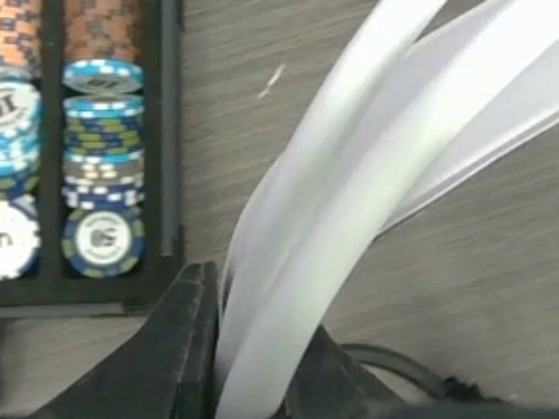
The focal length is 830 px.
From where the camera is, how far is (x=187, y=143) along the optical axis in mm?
467

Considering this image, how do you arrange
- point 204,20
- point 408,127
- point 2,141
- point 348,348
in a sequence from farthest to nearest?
point 204,20 → point 348,348 → point 2,141 → point 408,127

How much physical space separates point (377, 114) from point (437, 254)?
0.368 m

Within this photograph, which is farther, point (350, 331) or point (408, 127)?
point (350, 331)

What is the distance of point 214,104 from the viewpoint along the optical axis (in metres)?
0.471

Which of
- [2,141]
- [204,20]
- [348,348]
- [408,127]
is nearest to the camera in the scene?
[408,127]

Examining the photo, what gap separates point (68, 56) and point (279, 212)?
0.336 m

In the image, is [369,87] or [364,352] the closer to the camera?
[369,87]

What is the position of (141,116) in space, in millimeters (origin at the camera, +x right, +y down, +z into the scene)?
(-70, -47, 415)

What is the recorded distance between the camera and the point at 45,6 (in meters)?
0.427

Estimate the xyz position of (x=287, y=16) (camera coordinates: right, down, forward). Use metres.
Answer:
(0.004, -0.112, 0.479)

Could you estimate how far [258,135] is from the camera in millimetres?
468

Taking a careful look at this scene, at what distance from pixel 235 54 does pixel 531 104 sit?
0.384m

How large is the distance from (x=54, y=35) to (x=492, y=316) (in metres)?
0.274

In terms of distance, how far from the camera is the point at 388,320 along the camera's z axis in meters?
0.450

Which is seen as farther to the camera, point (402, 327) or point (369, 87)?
point (402, 327)

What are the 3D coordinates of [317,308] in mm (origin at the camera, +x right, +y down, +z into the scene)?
(4, 11, 90)

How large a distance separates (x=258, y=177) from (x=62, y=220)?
0.368ft

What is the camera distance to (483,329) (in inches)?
17.64

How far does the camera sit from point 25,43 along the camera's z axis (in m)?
0.412

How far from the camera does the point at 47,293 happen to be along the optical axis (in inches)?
15.86

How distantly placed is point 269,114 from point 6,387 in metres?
0.208

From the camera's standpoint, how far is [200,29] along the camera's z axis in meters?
0.478
